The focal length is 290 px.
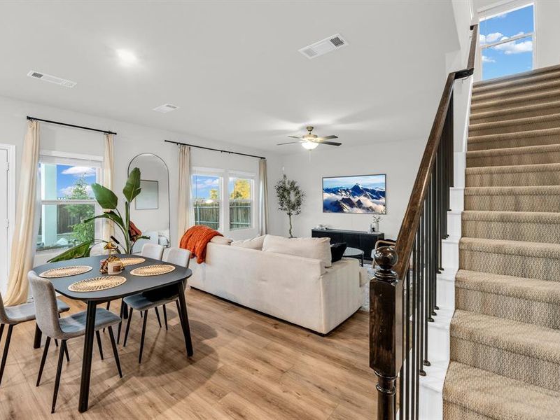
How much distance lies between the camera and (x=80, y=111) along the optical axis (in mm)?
4402

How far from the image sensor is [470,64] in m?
2.38

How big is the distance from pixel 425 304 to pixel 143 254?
3.29m

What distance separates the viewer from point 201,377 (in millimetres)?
2216

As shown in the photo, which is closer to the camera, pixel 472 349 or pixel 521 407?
pixel 521 407

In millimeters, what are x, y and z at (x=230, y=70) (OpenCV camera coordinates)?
(-528, -1495, 3106)

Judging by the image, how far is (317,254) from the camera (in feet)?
9.77

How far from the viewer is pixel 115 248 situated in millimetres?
2595

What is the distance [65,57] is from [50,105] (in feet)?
5.94

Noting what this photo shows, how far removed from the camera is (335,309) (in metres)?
2.99

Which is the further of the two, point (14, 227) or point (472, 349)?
point (14, 227)

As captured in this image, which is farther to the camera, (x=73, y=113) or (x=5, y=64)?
(x=73, y=113)

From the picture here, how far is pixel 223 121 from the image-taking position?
5.02 m

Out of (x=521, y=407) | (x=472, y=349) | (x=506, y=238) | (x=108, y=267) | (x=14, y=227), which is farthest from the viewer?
(x=14, y=227)

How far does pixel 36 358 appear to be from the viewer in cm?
248

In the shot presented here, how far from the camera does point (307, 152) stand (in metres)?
7.92

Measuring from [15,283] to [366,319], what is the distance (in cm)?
448

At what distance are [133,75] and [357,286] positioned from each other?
3.49m

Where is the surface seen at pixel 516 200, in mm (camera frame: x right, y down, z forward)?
(1583, -63, 1937)

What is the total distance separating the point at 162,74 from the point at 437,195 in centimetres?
302

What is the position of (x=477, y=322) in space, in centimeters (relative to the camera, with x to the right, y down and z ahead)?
(97, 55, 143)

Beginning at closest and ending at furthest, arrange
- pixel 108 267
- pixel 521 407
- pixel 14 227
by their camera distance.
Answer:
pixel 521 407, pixel 108 267, pixel 14 227

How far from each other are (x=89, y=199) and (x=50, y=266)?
2158 millimetres
